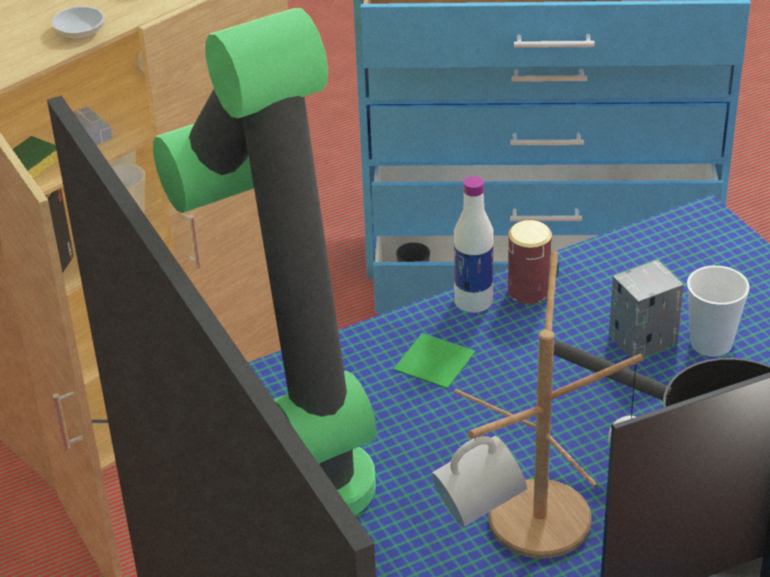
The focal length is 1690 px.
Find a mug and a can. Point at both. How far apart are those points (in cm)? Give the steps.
Mug: pixel (479, 479), depth ≈ 208.4 cm
Can: pixel (528, 262), depth ≈ 260.1 cm
Offset across the image ≈ 29.6 cm
Depth offset = 260.1 − 208.4 = 51.7 cm
Distance = √(offset across the image² + depth offset²) = √(29.6² + 51.7²) = 59.6 cm
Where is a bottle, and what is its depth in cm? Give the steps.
Location: (473, 251)
Edge pixels: (454, 244), (492, 244)
Size in pixels = 492 − 454 = 38 px
Actual size ≈ 5.9 cm
Depth = focal length × actual size ÷ size in pixels = 1690 × 5.9 ÷ 38 = 262.4 cm
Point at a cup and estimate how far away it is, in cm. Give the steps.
Location: (715, 308)
Edge pixels: (689, 311), (742, 311)
Size in pixels = 742 − 689 = 53 px
Actual size ≈ 7.7 cm
Depth = focal length × actual size ÷ size in pixels = 1690 × 7.7 ÷ 53 = 245.5 cm
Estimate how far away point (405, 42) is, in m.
3.317
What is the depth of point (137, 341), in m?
2.137
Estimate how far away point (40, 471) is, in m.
3.415
